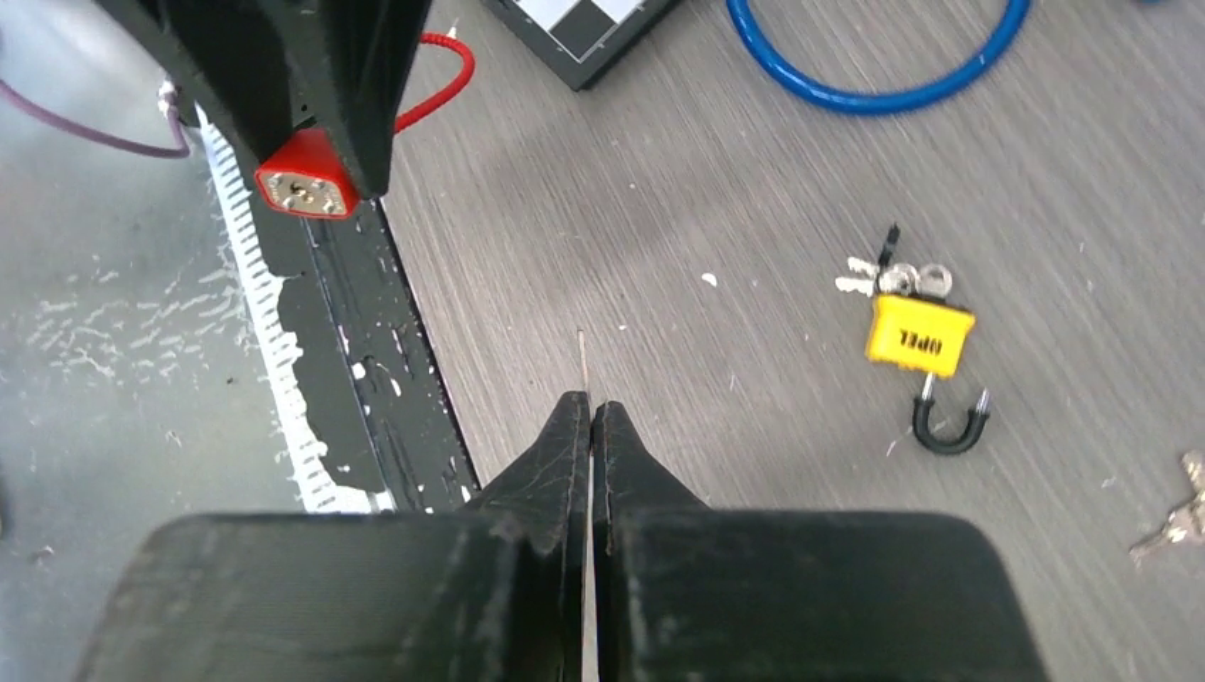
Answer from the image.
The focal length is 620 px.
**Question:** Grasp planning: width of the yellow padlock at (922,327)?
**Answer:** Approximately 4.6 cm.

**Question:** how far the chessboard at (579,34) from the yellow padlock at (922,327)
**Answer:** Approximately 28.8 cm.

